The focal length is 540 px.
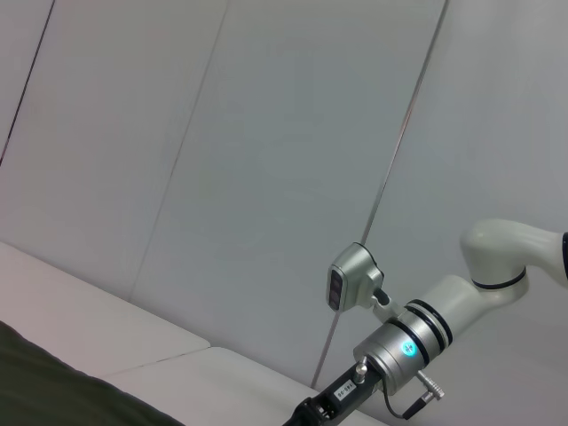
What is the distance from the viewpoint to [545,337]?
2.463 ft

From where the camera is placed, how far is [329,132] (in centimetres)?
86.4

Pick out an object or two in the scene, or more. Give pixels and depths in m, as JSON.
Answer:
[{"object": "grey panelled wall", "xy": [221, 160], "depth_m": 0.920}, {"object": "shirt", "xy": [52, 391], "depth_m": 0.544}]

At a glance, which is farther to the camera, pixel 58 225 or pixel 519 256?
pixel 58 225

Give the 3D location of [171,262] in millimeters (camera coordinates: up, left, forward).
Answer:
(-81, 184, 938)

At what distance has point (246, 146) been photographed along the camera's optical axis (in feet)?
2.977

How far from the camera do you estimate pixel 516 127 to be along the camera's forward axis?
0.780 metres

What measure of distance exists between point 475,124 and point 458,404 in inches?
15.94

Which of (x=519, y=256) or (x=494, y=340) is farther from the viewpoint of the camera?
(x=494, y=340)

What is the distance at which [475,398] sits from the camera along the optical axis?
774 mm

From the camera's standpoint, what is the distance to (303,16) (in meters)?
0.890

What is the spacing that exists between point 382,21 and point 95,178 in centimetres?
56.9

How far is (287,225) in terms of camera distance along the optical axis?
2.877ft

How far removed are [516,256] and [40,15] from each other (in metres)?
0.956

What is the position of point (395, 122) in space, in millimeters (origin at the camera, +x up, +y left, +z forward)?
(143, -180, 834)

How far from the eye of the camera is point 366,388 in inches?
21.16

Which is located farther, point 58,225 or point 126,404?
point 58,225

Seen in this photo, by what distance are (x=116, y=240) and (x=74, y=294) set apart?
12.3 centimetres
